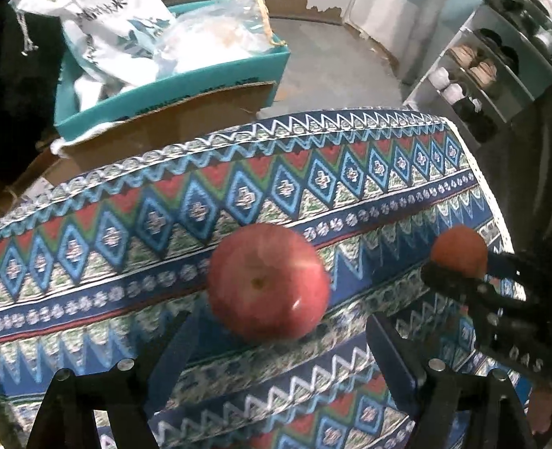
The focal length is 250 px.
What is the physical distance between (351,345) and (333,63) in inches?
47.28

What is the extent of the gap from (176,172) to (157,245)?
2.19 inches

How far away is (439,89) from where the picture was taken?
2.459 ft

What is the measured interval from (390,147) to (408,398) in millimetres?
250

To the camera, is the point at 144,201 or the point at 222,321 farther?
the point at 144,201

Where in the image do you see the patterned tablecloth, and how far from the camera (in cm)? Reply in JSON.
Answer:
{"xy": [322, 185], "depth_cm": 21.4}

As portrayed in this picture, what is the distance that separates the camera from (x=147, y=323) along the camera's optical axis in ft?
0.484

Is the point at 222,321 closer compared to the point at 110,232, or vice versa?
the point at 222,321

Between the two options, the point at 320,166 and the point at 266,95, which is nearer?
the point at 320,166

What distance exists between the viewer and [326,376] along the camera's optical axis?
163 millimetres

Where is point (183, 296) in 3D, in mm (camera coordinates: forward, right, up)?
(162, -66, -50)

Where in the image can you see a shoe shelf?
(479,68)

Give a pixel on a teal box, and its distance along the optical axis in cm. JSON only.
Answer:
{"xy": [169, 83], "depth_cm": 25.8}

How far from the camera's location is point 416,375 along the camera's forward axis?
6.0 centimetres

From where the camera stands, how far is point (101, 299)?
0.142 metres

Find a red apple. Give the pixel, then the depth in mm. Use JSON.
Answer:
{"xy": [267, 280], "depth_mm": 122}

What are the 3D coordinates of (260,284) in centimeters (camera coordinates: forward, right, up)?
(12.2, -0.8, -3.0)

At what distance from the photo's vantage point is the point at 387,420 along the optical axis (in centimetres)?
14.8

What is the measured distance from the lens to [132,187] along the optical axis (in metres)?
0.160

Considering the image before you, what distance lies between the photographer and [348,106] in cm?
84.7

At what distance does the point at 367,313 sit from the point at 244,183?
14.6 cm
